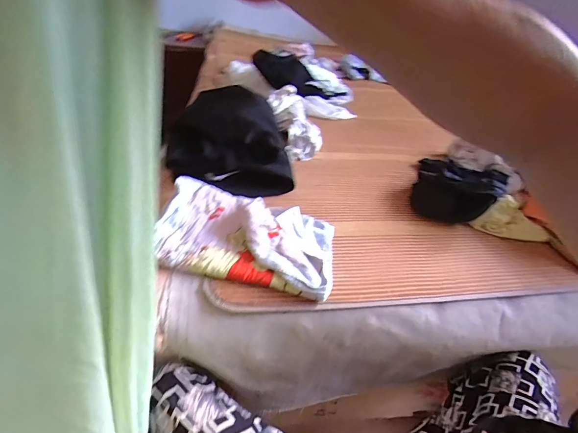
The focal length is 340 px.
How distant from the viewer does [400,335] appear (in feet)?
1.735

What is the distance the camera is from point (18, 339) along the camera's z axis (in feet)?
0.625

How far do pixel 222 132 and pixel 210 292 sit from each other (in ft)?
1.200

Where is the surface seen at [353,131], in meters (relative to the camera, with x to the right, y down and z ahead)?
(0.201, -0.266, 1.050)

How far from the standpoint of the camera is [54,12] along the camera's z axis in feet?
0.492

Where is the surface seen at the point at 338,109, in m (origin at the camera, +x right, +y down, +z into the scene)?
(0.170, -0.366, 1.149)

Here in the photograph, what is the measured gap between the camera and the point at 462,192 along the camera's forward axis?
2.337 ft

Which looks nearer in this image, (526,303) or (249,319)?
(249,319)

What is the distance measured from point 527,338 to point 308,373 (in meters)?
0.367

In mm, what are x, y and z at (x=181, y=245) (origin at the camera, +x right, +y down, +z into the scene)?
(-177, 48, 551)

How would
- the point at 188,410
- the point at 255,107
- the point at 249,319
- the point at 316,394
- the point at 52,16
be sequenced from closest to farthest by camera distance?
the point at 52,16, the point at 188,410, the point at 249,319, the point at 316,394, the point at 255,107

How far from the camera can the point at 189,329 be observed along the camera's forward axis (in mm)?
478

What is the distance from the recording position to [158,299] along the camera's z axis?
1.605 ft

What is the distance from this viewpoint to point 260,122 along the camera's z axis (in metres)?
0.753

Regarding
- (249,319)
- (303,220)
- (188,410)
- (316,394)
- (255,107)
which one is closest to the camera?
(188,410)

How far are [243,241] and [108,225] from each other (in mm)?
382

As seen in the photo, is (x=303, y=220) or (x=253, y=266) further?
(x=303, y=220)

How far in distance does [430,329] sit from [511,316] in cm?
15.1

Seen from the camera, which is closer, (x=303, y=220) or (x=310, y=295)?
(x=310, y=295)

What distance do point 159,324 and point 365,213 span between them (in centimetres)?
45.4

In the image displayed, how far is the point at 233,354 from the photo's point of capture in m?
0.489

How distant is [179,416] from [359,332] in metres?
0.276

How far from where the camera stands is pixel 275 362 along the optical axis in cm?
50.3
